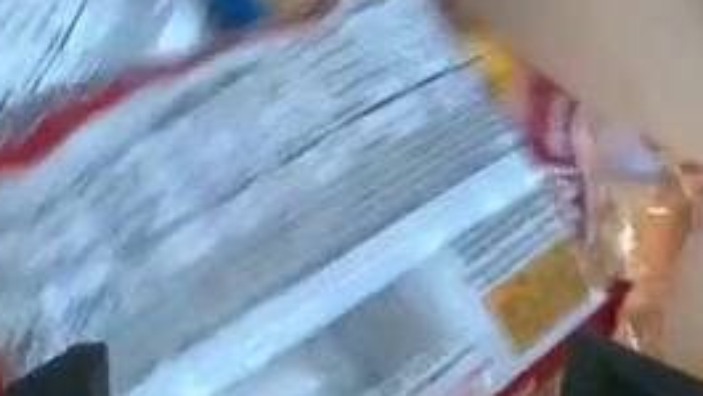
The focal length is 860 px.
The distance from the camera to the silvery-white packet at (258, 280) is 152 millimetres.
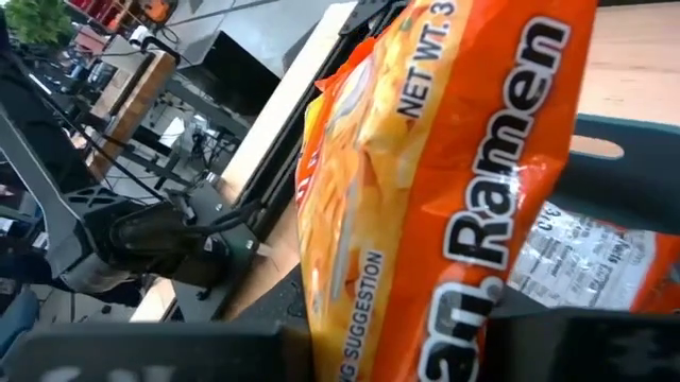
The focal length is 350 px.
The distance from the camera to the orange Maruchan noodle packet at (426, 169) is 56 millimetres.
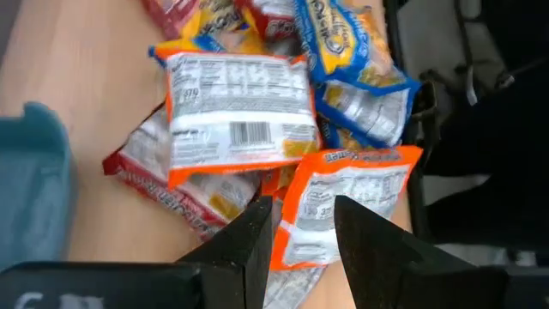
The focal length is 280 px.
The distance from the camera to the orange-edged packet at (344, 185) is 229 millimetres.
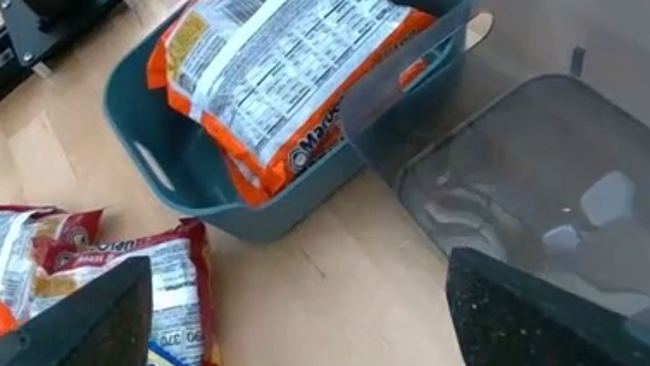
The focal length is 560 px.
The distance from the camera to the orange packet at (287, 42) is 304 millimetres.
